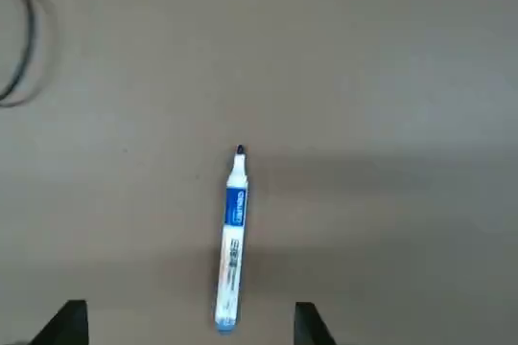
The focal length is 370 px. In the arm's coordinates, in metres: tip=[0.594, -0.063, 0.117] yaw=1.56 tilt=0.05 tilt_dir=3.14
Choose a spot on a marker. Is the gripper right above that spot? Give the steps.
Marker: at (230, 241)
Going straight down, the gripper lands at: (204, 244)
Offset right in the image ~ 0.019 m
Offset up in the image ~ 0.004 m
Image right, in the arm's axes = (cos(yaw), sin(yaw)) = (cos(1.56), sin(1.56)) = (0.011, 1.000)
Image up, in the arm's axes = (-sin(yaw), cos(yaw)) = (-1.000, 0.011)
Move = offset right * image right + offset up * image up = 0.019 * (0.011, 1.000) + 0.004 * (-1.000, 0.011) = (-0.004, 0.019) m
Goal = tip + move = (0.594, -0.063) + (-0.004, 0.019) = (0.590, -0.044) m
Length of the move = sqrt((-0.004)**2 + 0.019**2) = 0.019 m
Lined up (within 0.02 m)? 0.019 < 0.02, so yes
